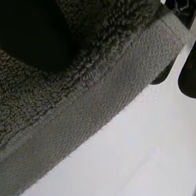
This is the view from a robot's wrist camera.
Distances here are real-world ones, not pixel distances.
- What's the length of the vector from point [176, 133] to point [112, 173]?
- Straight line: 19.0 cm.
- Please determine whether point [112, 173] is closer to the camera than point [176, 133]. (yes/no)
- yes
- Is point [104, 139] more than 10 cm from where the picture was taken? (yes/no)
- yes
